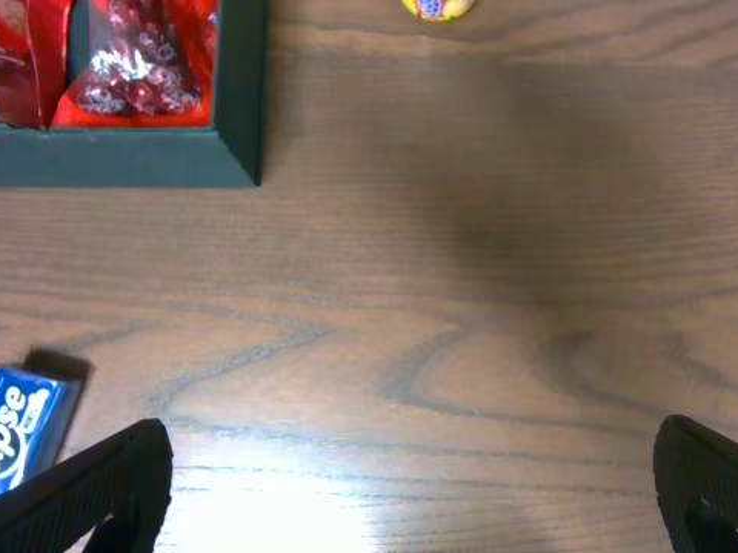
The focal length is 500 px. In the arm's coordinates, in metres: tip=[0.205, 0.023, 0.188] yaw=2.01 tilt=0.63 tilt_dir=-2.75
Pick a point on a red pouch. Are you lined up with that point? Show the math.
Red pouch: at (142, 86)
Spot straight below the gripper: (393, 404)
Gap right in the picture: about -0.144 m
Gap up in the picture: about 0.171 m
Picture right, in the arm's axes = (cos(yaw), sin(yaw)) = (cos(2.01), sin(2.01)) = (-0.425, 0.905)
Picture up, in the arm's axes = (-sin(yaw), cos(yaw)) = (-0.905, -0.425)
Move = gap right * picture right + gap up * picture up = -0.144 * (-0.425, 0.905) + 0.171 * (-0.905, -0.425) = (-0.094, -0.203) m
Goal = tip + move = (0.205, 0.023) + (-0.094, -0.203) = (0.111, -0.180) m
Length of the move = sqrt((-0.094)^2 + (-0.203)^2) = 0.224 m
Lined up (within 0.02 m)? 0.224 >= 0.02, so no
